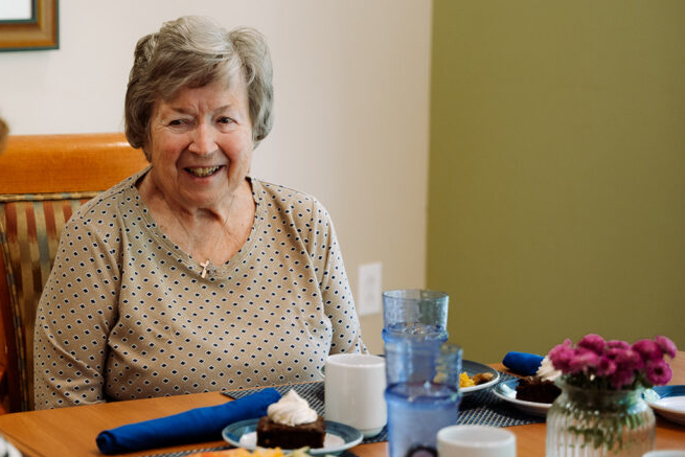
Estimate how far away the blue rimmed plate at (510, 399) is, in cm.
170.4
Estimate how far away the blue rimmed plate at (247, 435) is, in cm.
153.8
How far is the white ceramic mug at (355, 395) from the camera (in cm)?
160.8
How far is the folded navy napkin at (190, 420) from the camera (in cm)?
155.6
